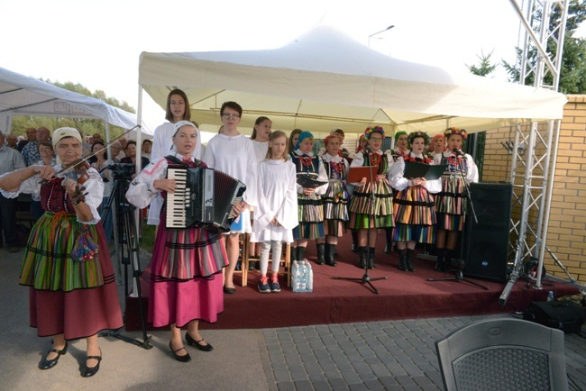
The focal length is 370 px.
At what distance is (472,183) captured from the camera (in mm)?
5055

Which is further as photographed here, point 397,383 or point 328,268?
point 328,268

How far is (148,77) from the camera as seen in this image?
3.34 meters

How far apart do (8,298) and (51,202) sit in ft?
8.19

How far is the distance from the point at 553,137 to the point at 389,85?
292 cm

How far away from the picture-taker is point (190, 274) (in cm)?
294

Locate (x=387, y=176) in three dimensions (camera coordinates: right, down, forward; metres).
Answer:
(1.32, -0.27, 5.16)

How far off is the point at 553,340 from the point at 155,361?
2.85m

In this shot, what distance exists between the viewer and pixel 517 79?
12.0 metres

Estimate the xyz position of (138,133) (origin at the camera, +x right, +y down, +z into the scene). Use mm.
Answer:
(-1397, -558, 3328)

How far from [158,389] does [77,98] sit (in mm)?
6202

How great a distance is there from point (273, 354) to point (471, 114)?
3.24m

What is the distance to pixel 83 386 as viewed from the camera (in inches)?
107

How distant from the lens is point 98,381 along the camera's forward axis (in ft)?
9.18

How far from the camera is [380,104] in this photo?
3.86 metres

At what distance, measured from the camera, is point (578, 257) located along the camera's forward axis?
516cm

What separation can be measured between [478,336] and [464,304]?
3320 millimetres

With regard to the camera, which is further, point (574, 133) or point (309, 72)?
point (574, 133)

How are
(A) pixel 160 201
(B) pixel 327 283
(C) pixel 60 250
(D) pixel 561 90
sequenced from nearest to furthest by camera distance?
1. (C) pixel 60 250
2. (A) pixel 160 201
3. (B) pixel 327 283
4. (D) pixel 561 90

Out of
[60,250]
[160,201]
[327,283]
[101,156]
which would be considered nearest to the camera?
[60,250]

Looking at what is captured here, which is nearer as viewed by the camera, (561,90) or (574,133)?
(574,133)

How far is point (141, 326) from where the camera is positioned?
141 inches

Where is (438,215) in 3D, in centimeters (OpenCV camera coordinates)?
(209, 29, 530)
